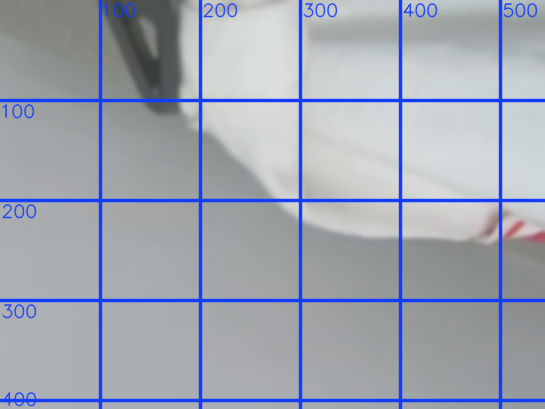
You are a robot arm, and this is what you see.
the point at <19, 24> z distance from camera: 487 millimeters.
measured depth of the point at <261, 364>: 578 millimeters.
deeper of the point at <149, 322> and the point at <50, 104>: The point at <50, 104>.
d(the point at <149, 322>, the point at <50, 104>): 271 millimeters.
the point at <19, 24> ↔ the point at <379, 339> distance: 453 millimeters.
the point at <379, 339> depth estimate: 636 millimeters.
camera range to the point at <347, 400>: 590 millimeters.
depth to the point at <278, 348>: 593 millimeters.
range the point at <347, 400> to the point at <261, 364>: 85 millimeters.
